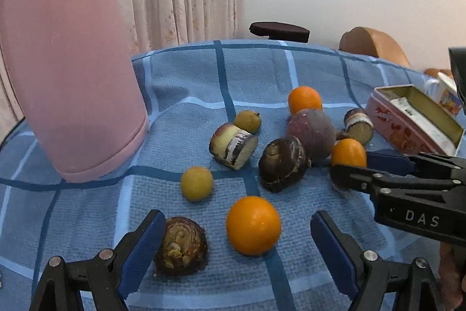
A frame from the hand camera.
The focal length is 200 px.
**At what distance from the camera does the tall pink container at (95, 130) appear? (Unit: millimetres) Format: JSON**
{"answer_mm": 146}

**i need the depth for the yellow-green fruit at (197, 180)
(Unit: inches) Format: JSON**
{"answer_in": 5.8}

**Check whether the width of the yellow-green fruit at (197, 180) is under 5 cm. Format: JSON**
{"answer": true}

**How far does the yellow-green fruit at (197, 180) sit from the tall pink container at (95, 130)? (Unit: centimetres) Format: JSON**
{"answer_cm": 10.4}

